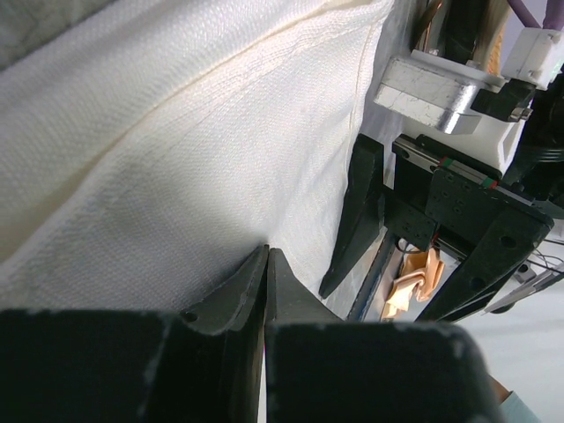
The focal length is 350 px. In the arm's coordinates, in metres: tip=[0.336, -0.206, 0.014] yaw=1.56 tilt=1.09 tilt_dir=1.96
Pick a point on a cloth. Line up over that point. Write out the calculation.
Cloth: at (179, 134)
Going straight down, the gripper lands at: (260, 252)
Error right in the picture ≈ -0.040 m
Error up in the picture ≈ 0.064 m
Picture right, in the arm's axes = (cos(yaw), sin(yaw)) = (cos(1.56), sin(1.56)) = (0.011, 1.000)
Picture up, in the arm's axes = (-sin(yaw), cos(yaw)) = (-1.000, 0.011)
Move = error right × picture right + error up × picture up = -0.040 × (0.011, 1.000) + 0.064 × (-1.000, 0.011) = (-0.064, -0.039) m
Goal = tip + move = (0.336, -0.206) + (-0.064, -0.039) = (0.272, -0.245) m
Length of the move = √((-0.064)² + (-0.039)²) = 0.075 m
Lined up before moving (within 0.02 m)? 0.075 ≥ 0.02, so no
